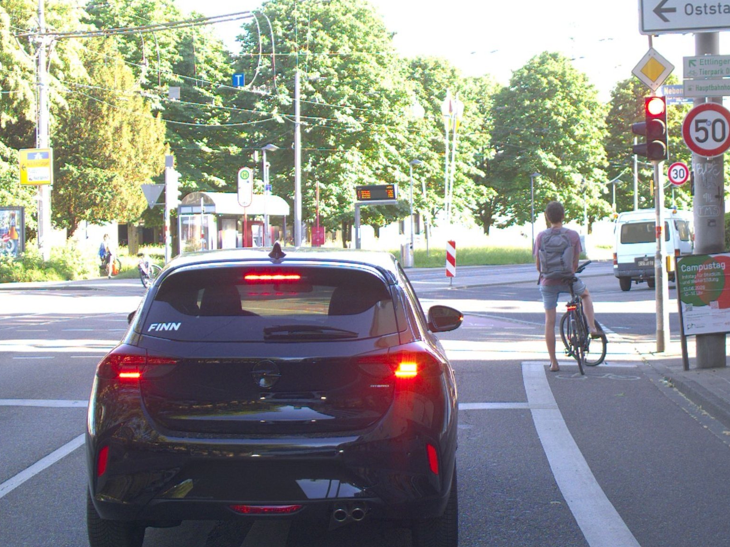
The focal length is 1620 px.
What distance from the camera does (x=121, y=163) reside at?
63.3m

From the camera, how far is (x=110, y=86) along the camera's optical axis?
63826 millimetres

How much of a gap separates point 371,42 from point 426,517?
229 ft

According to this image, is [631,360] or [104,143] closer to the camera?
[631,360]

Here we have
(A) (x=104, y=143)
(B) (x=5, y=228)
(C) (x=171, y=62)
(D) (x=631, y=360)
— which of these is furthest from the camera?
(C) (x=171, y=62)

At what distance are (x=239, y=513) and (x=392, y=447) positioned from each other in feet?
2.37

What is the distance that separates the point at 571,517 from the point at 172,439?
107 inches

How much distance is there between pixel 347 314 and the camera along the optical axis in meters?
7.11

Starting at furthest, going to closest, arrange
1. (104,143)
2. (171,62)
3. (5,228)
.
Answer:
1. (171,62)
2. (104,143)
3. (5,228)

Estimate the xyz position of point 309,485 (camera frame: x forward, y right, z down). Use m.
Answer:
(6.92, -0.24, 0.90)

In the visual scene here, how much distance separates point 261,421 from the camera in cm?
693

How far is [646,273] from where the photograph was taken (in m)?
44.6

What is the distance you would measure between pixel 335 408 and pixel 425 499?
558 mm

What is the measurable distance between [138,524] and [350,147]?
226 ft

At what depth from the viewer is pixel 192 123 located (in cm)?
7582

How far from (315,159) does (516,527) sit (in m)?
68.1

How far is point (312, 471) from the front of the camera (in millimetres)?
6906

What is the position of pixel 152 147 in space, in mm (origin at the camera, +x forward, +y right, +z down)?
(63736, -8363, -4927)

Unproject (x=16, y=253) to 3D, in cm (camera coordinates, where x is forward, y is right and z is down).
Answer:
(5635, -1212, -68)

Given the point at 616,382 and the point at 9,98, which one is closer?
the point at 616,382

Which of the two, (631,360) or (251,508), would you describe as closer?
(251,508)

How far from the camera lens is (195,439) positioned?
23.1ft

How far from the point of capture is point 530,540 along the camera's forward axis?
8.18 m
